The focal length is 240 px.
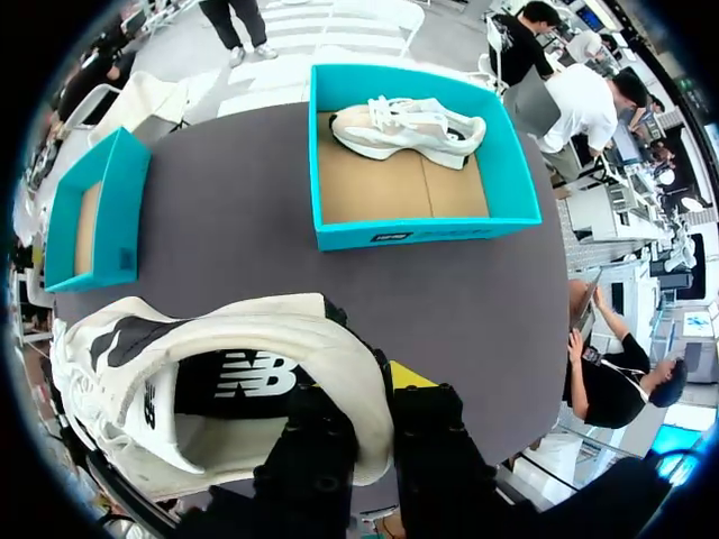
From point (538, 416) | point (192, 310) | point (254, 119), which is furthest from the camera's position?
point (538, 416)

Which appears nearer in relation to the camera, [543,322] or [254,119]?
[254,119]

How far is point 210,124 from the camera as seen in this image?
13.41 inches

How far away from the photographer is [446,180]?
44.3 cm

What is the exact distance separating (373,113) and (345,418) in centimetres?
40.7

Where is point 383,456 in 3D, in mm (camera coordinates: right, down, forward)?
(3, 73, 75)

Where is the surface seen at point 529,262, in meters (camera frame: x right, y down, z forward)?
(0.379, -0.035, 0.494)

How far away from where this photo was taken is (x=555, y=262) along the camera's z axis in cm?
52.2

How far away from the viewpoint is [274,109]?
1.228 ft

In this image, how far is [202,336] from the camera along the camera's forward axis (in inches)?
2.85

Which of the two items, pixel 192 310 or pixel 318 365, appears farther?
pixel 192 310

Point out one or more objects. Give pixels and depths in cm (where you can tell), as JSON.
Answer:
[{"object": "table", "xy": [248, 190], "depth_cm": 36.3}, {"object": "shoe", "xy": [225, 382]}]

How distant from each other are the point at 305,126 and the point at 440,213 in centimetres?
32.5

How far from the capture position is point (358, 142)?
1.181 feet

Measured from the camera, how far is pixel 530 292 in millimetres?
491

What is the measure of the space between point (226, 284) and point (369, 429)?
14.89 inches

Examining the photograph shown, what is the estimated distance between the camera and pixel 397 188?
0.419 meters

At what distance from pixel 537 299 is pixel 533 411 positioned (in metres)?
0.338
